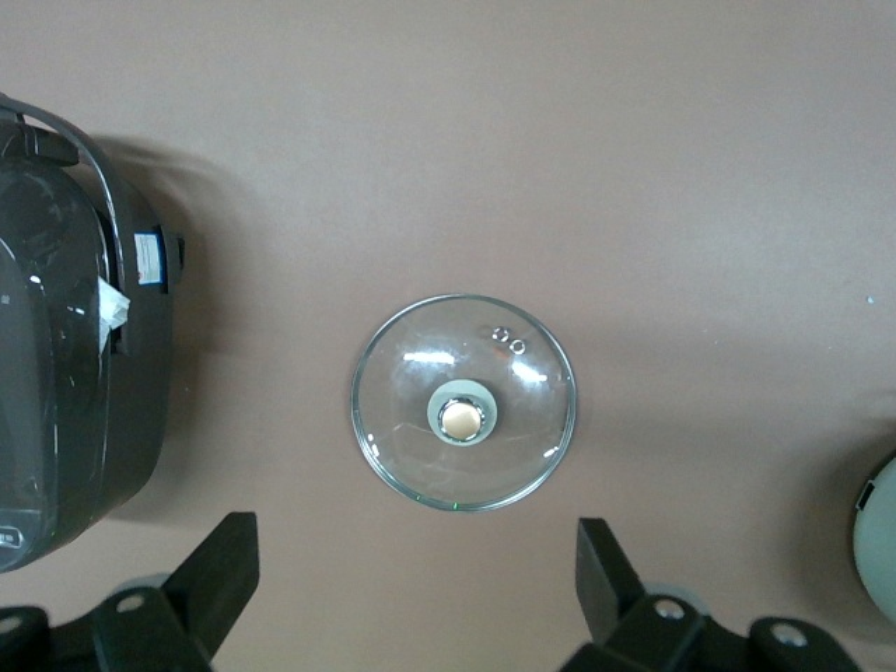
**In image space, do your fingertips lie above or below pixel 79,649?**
above

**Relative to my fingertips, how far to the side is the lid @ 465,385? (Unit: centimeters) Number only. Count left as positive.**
-2.3

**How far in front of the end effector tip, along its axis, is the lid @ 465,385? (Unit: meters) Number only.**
0.391

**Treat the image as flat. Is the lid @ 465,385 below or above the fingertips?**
above

